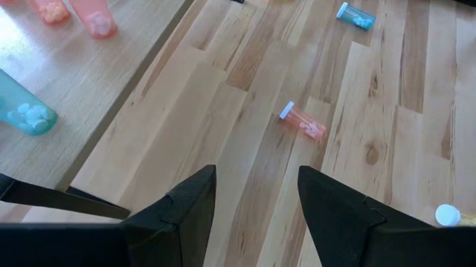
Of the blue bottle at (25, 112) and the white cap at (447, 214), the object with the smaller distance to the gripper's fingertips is the blue bottle.
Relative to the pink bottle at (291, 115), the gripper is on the left.
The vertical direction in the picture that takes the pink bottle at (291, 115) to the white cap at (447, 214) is down.
